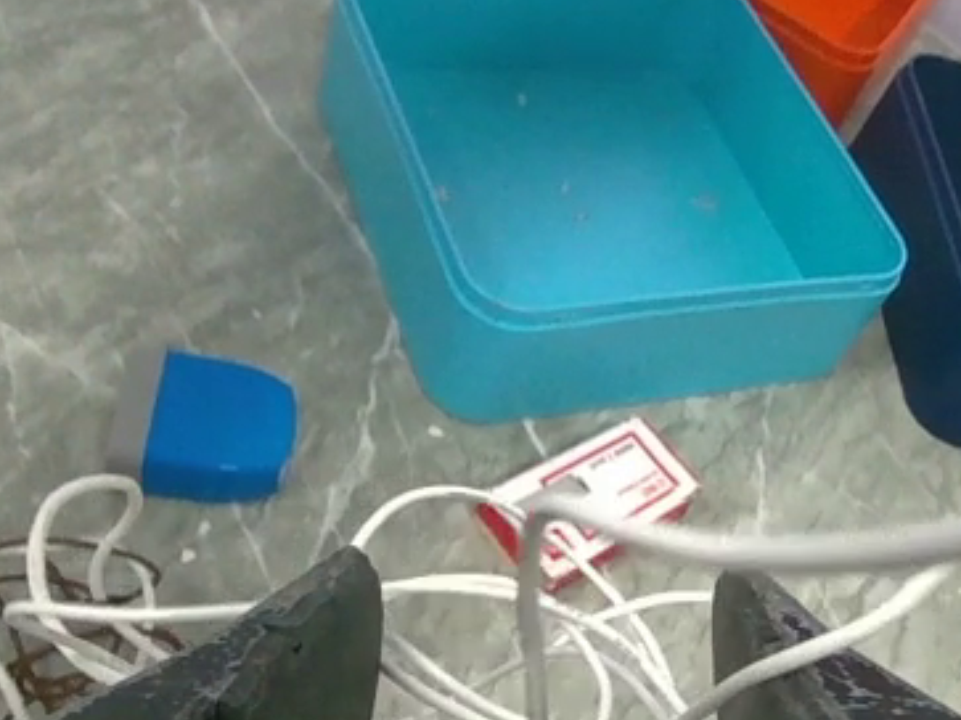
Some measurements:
Q1. If the teal bin near (628,228) and the small blue block near (207,411) were each laid flat in a case, which would need the shorter case, the teal bin near (628,228) or the small blue block near (207,411)?
[A] the small blue block
[B] the teal bin
A1. A

Q2. Is this statement true or false: the teal bin near (628,228) is larger than the small blue block near (207,411) in real life?
[A] false
[B] true
A2. B

Q3. Scanning the photo from its right edge to its left, does the centre come before or after the teal bin near (628,228)?
[A] after
[B] before
A3. A

